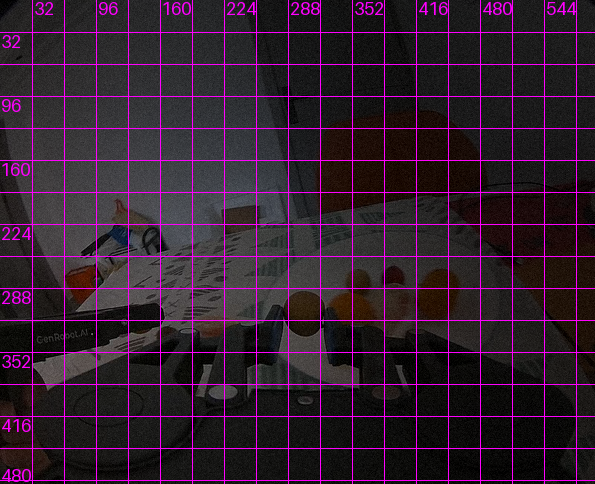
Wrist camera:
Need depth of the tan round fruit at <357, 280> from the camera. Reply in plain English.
0.26 metres from the camera.
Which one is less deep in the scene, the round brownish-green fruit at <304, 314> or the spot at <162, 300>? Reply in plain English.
The round brownish-green fruit at <304, 314>, by the look of it.
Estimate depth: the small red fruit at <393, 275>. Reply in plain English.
Its depth is about 0.26 metres.
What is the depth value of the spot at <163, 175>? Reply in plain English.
Close to 1.63 metres.
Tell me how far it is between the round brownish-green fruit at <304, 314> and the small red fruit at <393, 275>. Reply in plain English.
About 0.16 metres, straight-line.
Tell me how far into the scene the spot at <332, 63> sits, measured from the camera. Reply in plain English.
The depth is 1.34 metres.
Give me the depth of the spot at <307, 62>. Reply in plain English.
Approximately 1.34 metres.
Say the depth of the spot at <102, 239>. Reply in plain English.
I'd estimate 1.67 metres.
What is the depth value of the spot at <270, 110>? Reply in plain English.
Close to 1.47 metres.
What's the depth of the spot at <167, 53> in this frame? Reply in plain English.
I'd say 1.27 metres.
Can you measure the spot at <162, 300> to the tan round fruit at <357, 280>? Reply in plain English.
Around 0.27 metres.
